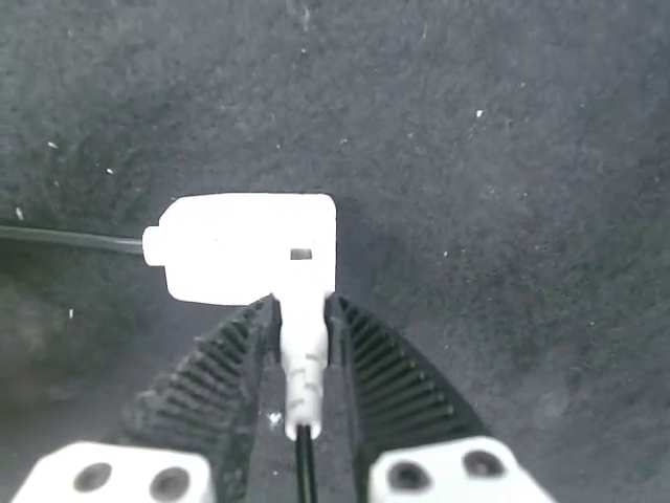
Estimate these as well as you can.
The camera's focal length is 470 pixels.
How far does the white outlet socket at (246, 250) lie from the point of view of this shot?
5.3 inches
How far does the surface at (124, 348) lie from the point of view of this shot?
6.9 inches
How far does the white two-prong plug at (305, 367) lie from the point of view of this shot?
4.6 inches
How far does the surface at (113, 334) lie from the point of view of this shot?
6.8 inches
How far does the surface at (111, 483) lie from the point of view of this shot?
2.6 inches
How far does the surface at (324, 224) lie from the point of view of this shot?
5.1 inches
